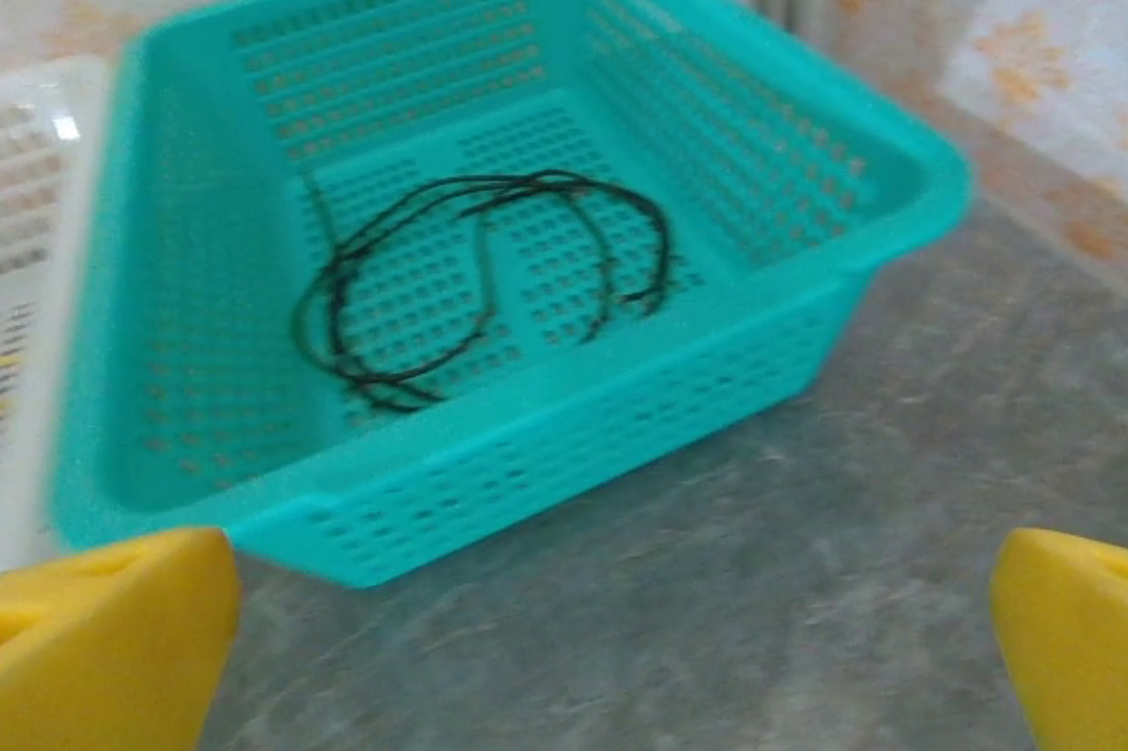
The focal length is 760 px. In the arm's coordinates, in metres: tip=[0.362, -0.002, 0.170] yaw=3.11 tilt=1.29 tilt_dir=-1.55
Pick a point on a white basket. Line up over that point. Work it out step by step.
White basket: at (47, 106)
Going straight down, the gripper lands: below the picture
Offset right in the picture ≈ -0.299 m
Offset up in the picture ≈ 0.293 m
Picture right, in the arm's axes = (cos(yaw), sin(yaw)) = (cos(3.11), sin(3.11)) = (-1.000, 0.032)
Picture up, in the arm's axes = (-sin(yaw), cos(yaw)) = (-0.032, -1.000)
Move = offset right × picture right + offset up × picture up = -0.299 × (-1.000, 0.032) + 0.293 × (-0.032, -1.000) = (0.290, -0.303) m
Goal = tip + move = (0.362, -0.002) + (0.290, -0.303) = (0.652, -0.305) m
Distance to move = √(0.290² + (-0.303)²) = 0.419 m
Lined up already (within 0.02 m)? 0.419 ≥ 0.02, so no
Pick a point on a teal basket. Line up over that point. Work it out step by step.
Teal basket: at (534, 43)
Going straight down, the gripper lands: below the picture
Offset right in the picture ≈ -0.070 m
Offset up in the picture ≈ 0.406 m
Picture right, in the arm's axes = (cos(yaw), sin(yaw)) = (cos(3.11), sin(3.11)) = (-1.000, 0.032)
Picture up, in the arm's axes = (-sin(yaw), cos(yaw)) = (-0.032, -1.000)
Move = offset right × picture right + offset up × picture up = -0.070 × (-1.000, 0.032) + 0.406 × (-0.032, -1.000) = (0.057, -0.408) m
Goal = tip + move = (0.362, -0.002) + (0.057, -0.408) = (0.419, -0.410) m
Distance to move = √(0.057² + (-0.408)²) = 0.412 m
Lined up already (within 0.02 m)? 0.412 ≥ 0.02, so no
